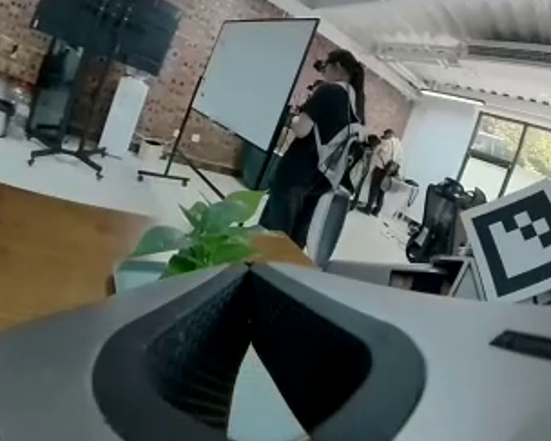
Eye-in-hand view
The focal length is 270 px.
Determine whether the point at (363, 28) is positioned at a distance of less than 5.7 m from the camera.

yes

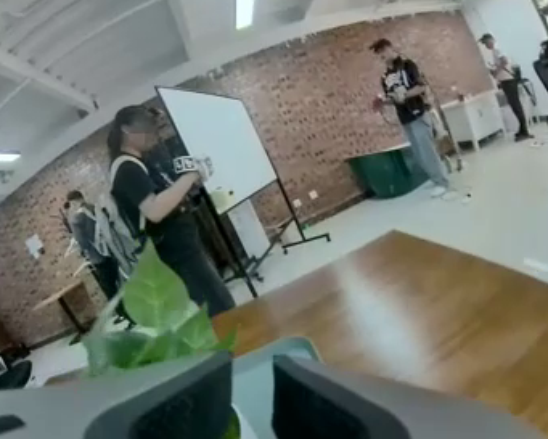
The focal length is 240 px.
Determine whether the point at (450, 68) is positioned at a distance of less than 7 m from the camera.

yes

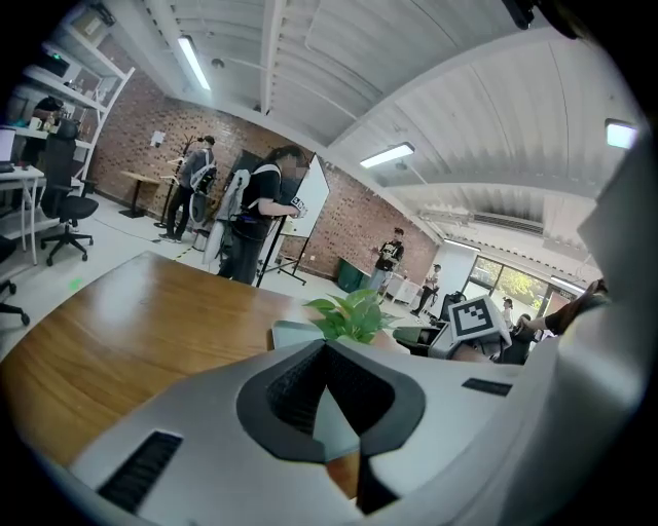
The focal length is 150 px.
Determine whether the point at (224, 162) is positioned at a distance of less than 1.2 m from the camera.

no

